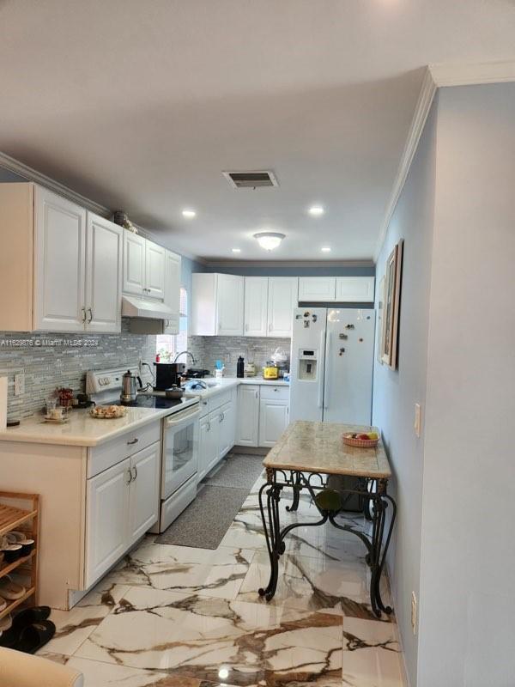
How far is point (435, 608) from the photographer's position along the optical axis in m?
1.62

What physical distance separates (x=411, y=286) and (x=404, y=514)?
1083 millimetres

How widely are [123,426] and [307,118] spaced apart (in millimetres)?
1880

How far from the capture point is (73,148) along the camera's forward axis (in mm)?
2393

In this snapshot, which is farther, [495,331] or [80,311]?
[80,311]

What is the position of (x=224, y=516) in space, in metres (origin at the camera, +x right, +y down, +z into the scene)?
(-0.26, 1.38, 3.56)

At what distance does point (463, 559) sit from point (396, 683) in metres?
0.73

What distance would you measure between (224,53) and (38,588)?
2.62 meters

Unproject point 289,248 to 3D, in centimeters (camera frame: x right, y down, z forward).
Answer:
(36, -106, 496)

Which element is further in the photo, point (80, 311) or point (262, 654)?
point (80, 311)

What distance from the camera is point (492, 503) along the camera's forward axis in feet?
5.17

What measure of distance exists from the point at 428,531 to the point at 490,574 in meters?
0.25

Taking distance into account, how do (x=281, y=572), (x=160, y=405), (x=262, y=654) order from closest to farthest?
(x=262, y=654) → (x=281, y=572) → (x=160, y=405)

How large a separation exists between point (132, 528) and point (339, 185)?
8.28 feet

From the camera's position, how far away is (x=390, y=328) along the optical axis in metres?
2.80

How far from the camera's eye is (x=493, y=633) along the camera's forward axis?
1.59 meters

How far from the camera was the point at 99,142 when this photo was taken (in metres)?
2.31

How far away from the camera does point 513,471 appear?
156 centimetres

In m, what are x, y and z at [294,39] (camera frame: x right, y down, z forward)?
(0.12, -1.00, 1.47)

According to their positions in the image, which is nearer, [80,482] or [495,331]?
[495,331]

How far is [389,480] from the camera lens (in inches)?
112

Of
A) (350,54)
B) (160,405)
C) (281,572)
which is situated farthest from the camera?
(160,405)

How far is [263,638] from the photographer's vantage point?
6.99ft
